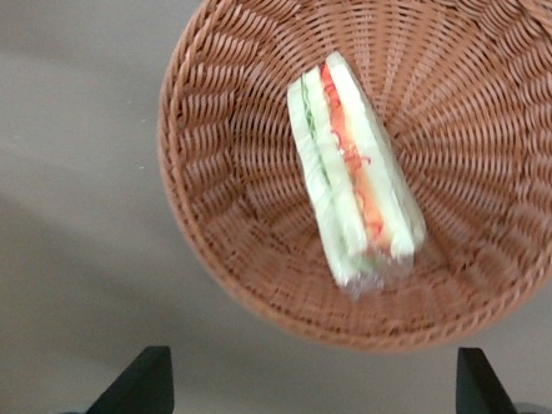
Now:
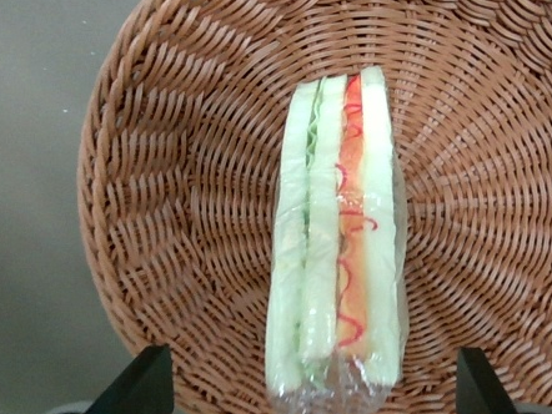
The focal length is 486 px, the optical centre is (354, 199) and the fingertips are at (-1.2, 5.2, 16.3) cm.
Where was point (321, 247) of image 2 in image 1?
[339, 186]
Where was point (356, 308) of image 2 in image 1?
[373, 215]
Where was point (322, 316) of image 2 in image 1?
[353, 227]
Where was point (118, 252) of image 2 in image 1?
[200, 218]
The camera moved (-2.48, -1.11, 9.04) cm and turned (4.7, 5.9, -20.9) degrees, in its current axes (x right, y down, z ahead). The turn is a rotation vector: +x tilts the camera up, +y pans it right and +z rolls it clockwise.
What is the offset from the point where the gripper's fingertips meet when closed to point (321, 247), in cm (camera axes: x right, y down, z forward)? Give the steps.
Same point in image 1: (339, 186)
Lens distortion: small
Without the rotation = (339, 186) rotated by (-4.7, -5.9, 20.9) degrees = (288, 211)
Parallax in y = 211 - 247 = -36 px
Pixels from centre = 211 - 199 = 12 px
Depth = (focal length × move down - pixels from centre × move ahead) / parallax = (486 × (-1.11) - 12 × 9.04) / (-36) = (-539.46 - 108.48) / (-36) = -647.94 / (-36) = 18.0 cm
Right of the camera = (x - centre x) × depth / focal length = (321 - 354) × 18.0 / 486 = -1.2 cm
Down from the camera = (y - centre y) × depth / focal length = (247 - 199) × 18.0 / 486 = 1.8 cm
From the fingertips = (right, down, depth) - fingertips = (-1.2, 1.8, 18.0) - (-1.2, 5.2, 16.3) = (0.0, -3.4, 1.7) cm
Would the fingertips close on that exact spot? no
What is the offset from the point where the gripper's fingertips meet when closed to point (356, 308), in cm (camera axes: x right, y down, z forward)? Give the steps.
Same point in image 1: (373, 215)
Lens distortion: small
Without the rotation = (373, 215) rotated by (-4.7, -5.9, 20.9) degrees = (310, 251)
Parallax in y = 251 - 308 = -57 px
Pixels from centre = 251 - 199 = 52 px
Depth = (focal length × move down - pixels from centre × move ahead) / parallax = (486 × (-1.11) - 52 × 9.04) / (-57) = (-539.46 - 470.08) / (-57) = -1009.54 / (-57) = 17.7 cm
Right of the camera = (x - centre x) × depth / focal length = (356 - 354) × 17.7 / 486 = 0.1 cm
Down from the camera = (y - centre y) × depth / focal length = (308 - 199) × 17.7 / 486 = 4.0 cm
From the fingertips = (right, down, depth) - fingertips = (0.1, 4.0, 17.7) - (-1.2, 5.2, 16.3) = (1.3, -1.2, 1.4) cm
Would the fingertips close on that exact spot? no
